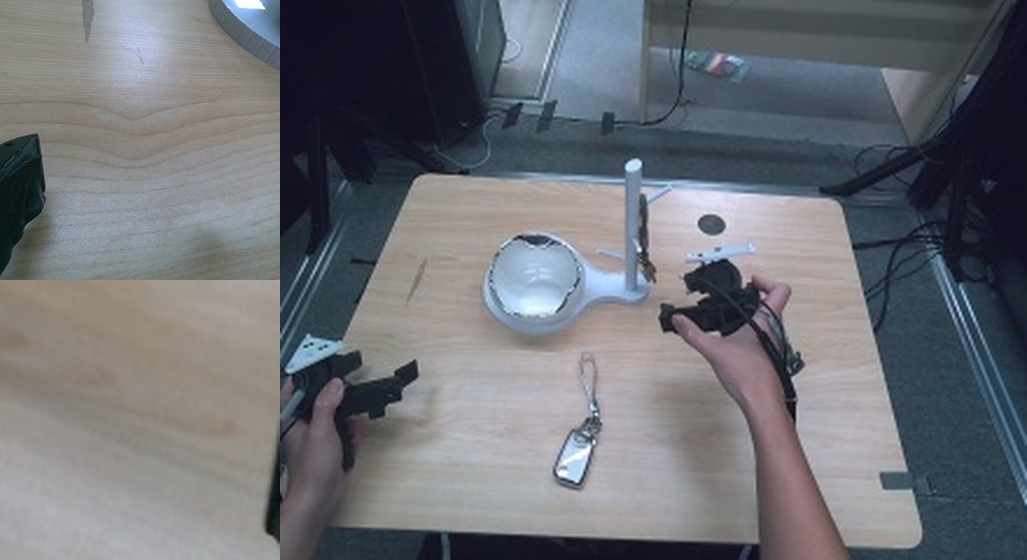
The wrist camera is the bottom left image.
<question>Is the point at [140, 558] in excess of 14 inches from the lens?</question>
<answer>No.</answer>
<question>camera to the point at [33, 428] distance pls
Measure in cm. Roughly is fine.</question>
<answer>21</answer>
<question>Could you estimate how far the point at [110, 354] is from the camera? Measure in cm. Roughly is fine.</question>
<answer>23</answer>
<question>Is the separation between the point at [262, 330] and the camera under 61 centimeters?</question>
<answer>Yes.</answer>
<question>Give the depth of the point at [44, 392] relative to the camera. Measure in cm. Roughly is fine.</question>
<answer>22</answer>
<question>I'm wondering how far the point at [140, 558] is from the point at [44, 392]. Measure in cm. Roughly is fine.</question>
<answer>7</answer>
